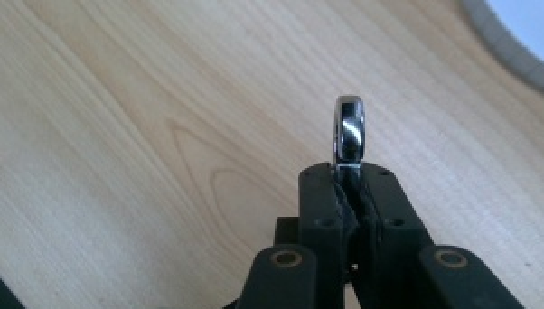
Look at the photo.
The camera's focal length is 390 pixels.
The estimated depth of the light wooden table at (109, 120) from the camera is 18.9 cm.
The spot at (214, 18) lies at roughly 19.3 cm from the camera.
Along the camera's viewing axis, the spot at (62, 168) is 18.7 cm out.
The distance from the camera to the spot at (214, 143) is 18.2 cm.
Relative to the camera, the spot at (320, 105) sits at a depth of 17.9 cm.
